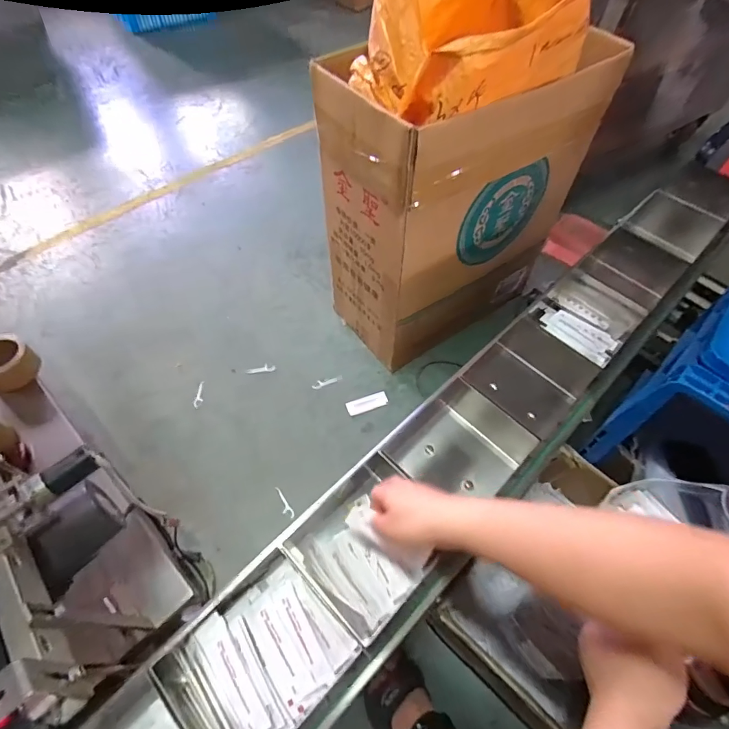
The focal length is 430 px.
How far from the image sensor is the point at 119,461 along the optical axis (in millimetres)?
893

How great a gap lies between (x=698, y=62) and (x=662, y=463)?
1790 millimetres

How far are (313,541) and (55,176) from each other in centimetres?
170.6

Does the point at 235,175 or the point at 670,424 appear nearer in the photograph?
the point at 670,424

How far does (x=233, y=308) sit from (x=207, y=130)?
1115 mm

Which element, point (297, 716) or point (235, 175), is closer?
point (297, 716)

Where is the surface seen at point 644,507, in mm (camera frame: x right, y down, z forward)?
(357, 182, 543)

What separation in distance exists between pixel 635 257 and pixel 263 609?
2.973 feet

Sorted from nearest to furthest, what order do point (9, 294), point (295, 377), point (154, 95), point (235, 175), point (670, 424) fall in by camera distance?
point (670, 424), point (295, 377), point (9, 294), point (235, 175), point (154, 95)

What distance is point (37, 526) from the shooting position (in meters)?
0.504

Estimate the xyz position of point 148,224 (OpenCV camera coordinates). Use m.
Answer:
(-0.701, -0.454, 1.385)

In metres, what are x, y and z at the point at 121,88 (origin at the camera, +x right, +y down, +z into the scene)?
(-1.147, -1.302, 2.016)

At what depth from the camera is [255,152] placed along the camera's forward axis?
161.3 cm

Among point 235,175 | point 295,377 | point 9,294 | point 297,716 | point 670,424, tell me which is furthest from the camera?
point 235,175

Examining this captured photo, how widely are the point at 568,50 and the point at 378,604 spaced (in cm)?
77.9

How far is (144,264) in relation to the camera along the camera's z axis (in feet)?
4.095

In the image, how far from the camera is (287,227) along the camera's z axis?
53.78 inches

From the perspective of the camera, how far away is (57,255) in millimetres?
1289

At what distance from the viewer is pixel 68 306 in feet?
3.783

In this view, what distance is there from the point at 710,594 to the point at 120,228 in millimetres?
1612

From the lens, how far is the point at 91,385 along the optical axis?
3.364ft

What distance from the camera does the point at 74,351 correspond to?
1.076 m

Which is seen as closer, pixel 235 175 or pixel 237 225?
pixel 237 225
